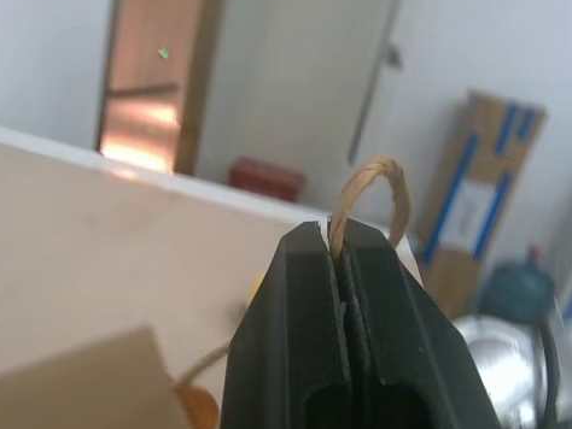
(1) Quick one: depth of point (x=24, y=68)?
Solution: Around 35.7 inches.
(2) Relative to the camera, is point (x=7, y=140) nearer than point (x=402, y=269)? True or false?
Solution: False.
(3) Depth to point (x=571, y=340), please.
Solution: Around 11.3 inches.
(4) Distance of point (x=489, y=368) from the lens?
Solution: Around 10.4 inches.
